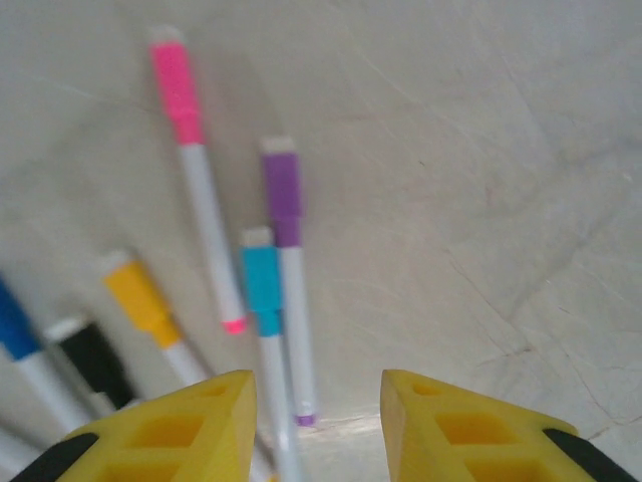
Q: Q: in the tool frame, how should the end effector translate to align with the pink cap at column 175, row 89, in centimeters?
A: left by 5.0 centimeters, up by 6.0 centimeters
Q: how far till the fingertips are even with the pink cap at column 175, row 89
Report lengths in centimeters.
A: 7.9 centimeters
